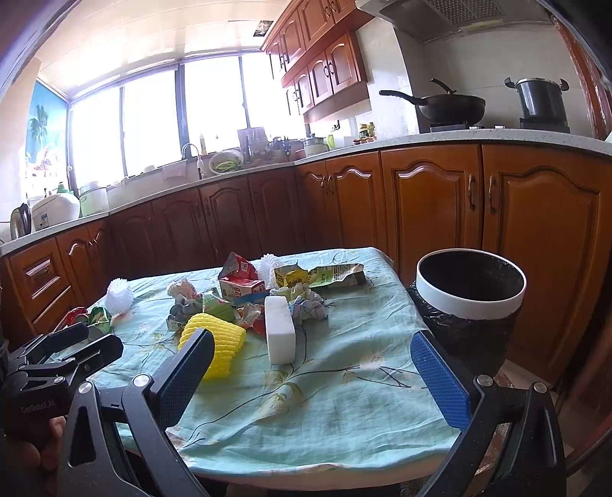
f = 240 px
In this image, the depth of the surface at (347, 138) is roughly 152.1 centimetres.
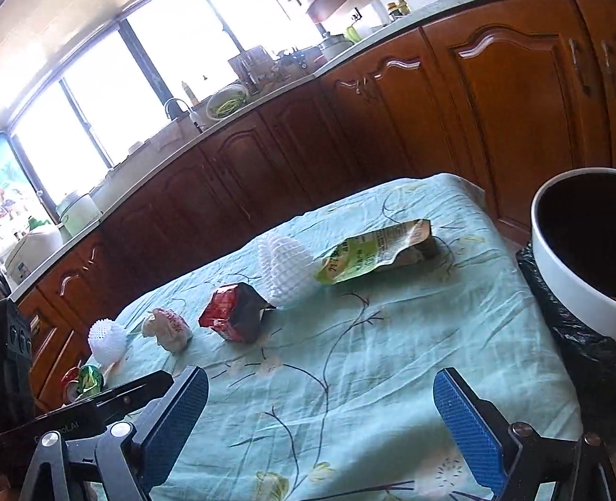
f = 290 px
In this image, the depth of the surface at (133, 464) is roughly 5.3 centimetres.
